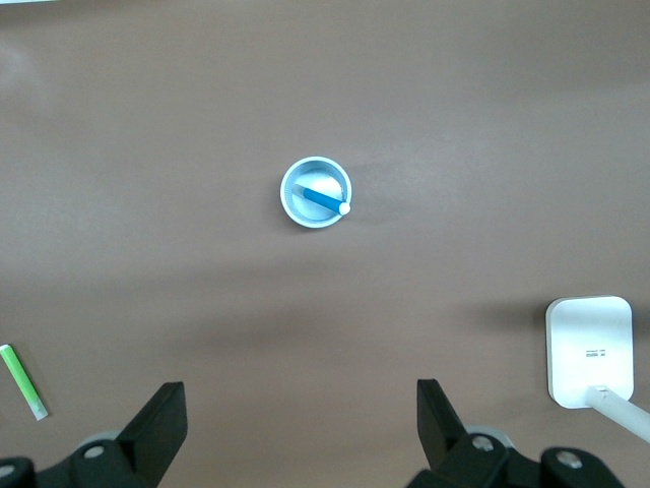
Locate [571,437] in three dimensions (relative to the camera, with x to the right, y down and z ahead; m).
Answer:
(0.382, 0.301, 0.609)

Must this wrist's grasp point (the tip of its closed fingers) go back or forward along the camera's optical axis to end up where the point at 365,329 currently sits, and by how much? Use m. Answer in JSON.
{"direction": "forward", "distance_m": 0.442}

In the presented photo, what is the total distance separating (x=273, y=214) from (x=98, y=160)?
284 millimetres

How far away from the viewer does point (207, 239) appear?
603 millimetres

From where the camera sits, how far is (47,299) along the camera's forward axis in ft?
2.033

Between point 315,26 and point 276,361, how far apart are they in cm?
50.6

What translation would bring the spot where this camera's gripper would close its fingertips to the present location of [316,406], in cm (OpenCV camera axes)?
(-0.7, 19.4, 45.5)

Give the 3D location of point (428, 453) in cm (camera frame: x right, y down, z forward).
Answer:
(3.4, 7.1, 13.4)

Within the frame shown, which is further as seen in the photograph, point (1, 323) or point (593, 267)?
point (1, 323)

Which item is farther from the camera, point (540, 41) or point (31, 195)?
point (31, 195)

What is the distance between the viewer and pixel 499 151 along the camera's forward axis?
0.577 metres

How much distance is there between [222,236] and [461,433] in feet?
1.742

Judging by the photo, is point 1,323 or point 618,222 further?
point 1,323

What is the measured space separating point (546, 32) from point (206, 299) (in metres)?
0.640

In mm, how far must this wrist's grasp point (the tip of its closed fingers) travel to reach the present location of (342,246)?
438

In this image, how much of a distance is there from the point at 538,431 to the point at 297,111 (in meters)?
0.619

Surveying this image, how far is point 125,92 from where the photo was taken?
58.9cm

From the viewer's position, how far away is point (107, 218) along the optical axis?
0.606 meters

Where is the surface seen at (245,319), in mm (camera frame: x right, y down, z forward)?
(-128, 115, 611)

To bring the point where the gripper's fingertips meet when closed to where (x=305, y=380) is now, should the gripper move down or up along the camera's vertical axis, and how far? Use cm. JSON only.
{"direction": "down", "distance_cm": 15.2}

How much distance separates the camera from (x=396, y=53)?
57.0cm

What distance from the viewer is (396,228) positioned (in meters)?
0.592

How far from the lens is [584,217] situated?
22.87 inches

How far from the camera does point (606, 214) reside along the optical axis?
579 millimetres

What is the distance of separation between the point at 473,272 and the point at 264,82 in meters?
0.423
